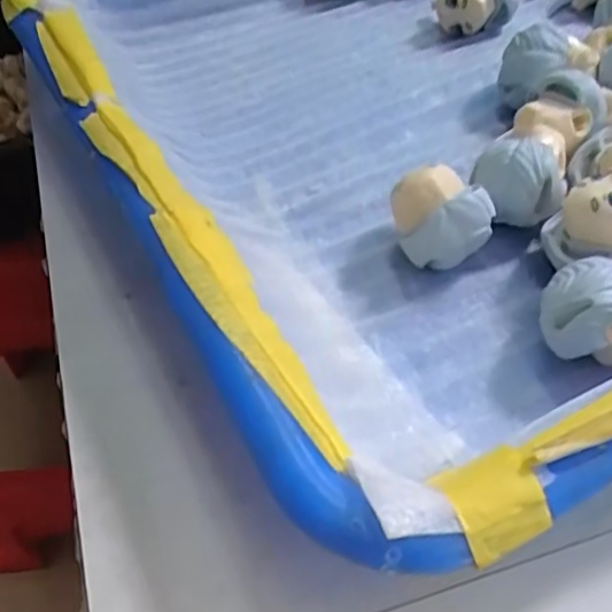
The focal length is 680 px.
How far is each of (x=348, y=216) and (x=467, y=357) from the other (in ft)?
0.183

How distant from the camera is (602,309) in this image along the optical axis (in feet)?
0.473

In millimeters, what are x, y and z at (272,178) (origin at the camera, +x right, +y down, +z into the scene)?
(-10, -38, 205)

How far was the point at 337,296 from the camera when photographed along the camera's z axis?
0.571ft

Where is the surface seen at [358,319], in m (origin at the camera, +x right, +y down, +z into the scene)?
(0.013, 0.004, 0.169)

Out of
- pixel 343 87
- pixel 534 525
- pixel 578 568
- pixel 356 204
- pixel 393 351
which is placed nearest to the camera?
pixel 534 525

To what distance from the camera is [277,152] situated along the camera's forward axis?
0.213 meters

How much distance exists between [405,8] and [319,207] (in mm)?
119

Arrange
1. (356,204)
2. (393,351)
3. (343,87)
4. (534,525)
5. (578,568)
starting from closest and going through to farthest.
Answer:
(534,525) < (578,568) < (393,351) < (356,204) < (343,87)

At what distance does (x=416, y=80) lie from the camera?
0.231 metres

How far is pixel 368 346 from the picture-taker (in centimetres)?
16.2

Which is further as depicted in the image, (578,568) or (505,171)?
(505,171)

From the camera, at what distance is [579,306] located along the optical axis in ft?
0.478

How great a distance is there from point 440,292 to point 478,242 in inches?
0.62

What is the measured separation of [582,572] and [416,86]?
0.525 ft

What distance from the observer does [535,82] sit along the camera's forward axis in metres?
0.203

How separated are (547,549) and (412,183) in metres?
0.090

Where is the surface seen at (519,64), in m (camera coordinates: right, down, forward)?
(0.065, -0.073, 0.210)

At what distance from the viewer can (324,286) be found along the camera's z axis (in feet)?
0.580

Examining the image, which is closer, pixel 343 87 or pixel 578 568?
pixel 578 568

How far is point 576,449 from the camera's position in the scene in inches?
4.48

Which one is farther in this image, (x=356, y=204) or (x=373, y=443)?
(x=356, y=204)

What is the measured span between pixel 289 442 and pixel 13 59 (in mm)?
531
